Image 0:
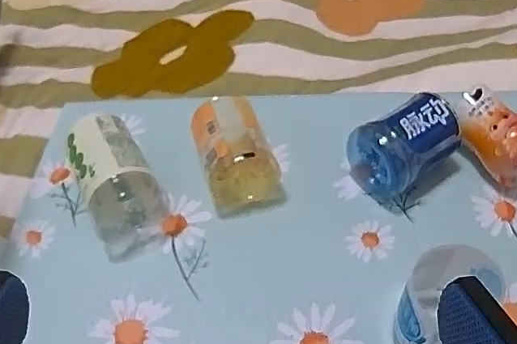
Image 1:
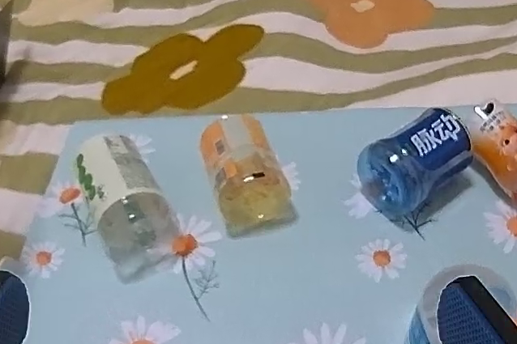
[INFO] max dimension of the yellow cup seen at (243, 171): 10.0 cm
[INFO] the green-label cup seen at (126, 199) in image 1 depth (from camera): 37.1 cm
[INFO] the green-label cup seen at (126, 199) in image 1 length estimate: 12.0 cm
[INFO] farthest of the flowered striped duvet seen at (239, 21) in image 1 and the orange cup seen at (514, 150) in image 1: the flowered striped duvet
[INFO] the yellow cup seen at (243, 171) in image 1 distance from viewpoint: 38.2 cm
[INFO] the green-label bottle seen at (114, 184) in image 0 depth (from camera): 37.2 cm
